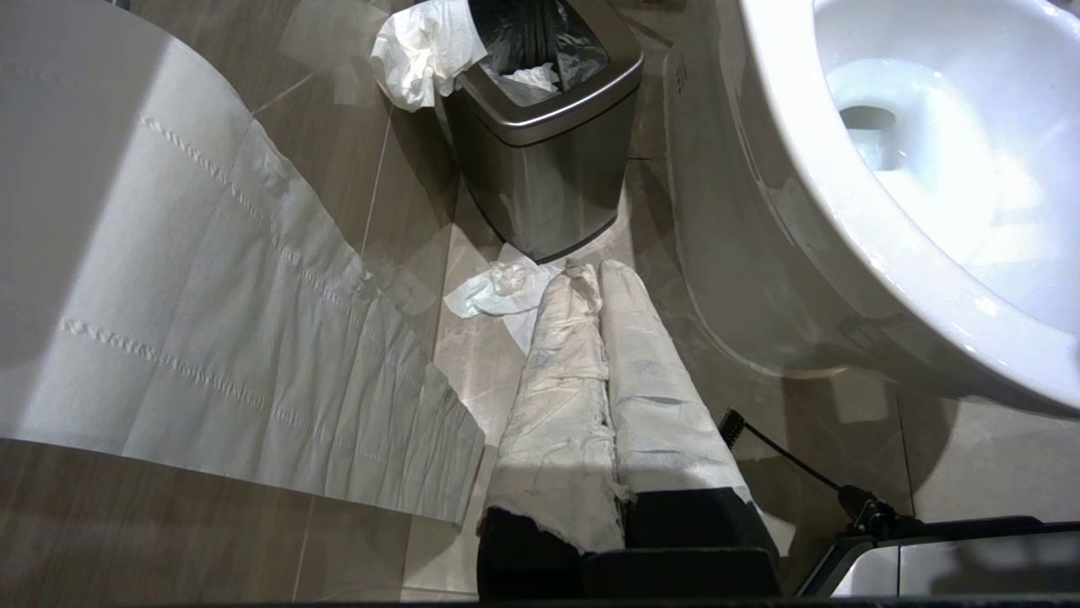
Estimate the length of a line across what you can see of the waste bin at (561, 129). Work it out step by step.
True size ≈ 20.8 cm
Edge pixels: (444, 108), (629, 142)
Size in the image = sqrt((629 - 444)^2 + (142 - 108)^2) = 188 px
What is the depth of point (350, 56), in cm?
45.0
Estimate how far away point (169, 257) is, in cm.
14.2
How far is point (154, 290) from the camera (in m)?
0.14
